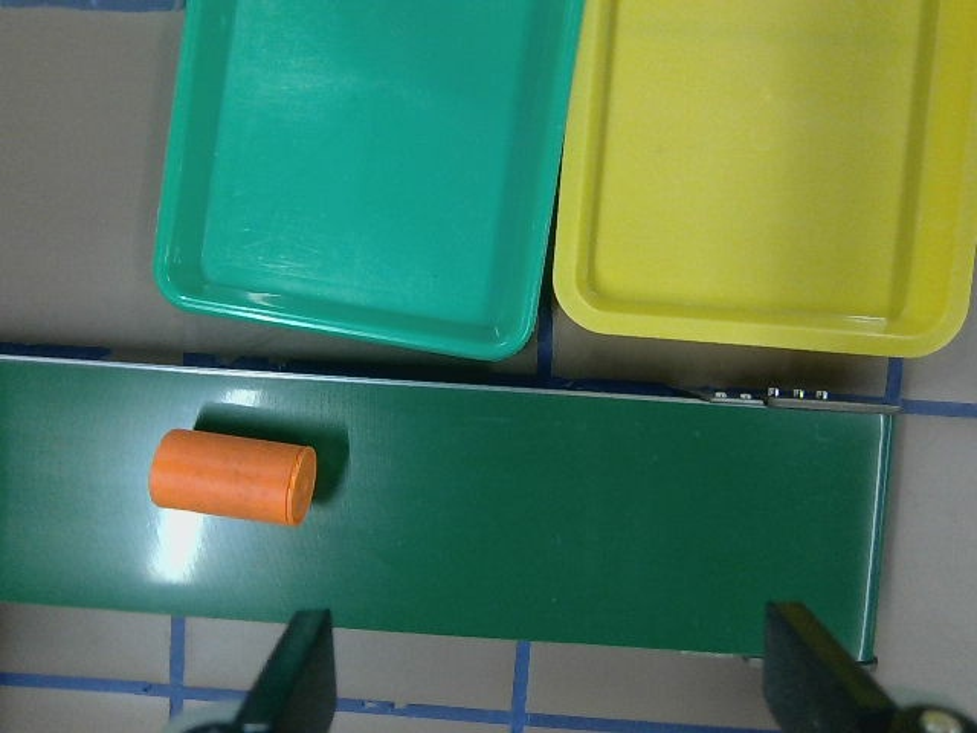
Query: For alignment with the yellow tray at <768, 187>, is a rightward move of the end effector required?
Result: yep
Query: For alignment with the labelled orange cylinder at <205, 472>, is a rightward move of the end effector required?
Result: nope
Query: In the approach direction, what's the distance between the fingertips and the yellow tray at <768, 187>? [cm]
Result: ~32.7 centimetres
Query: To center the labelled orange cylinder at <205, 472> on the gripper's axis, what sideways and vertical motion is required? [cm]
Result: 17.4 centimetres left, then 2.9 centimetres down
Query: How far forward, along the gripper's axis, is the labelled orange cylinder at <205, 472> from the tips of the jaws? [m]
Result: ~0.238 metres
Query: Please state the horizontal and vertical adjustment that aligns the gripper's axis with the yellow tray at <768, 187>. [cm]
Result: 17.0 centimetres right, then 14.1 centimetres up
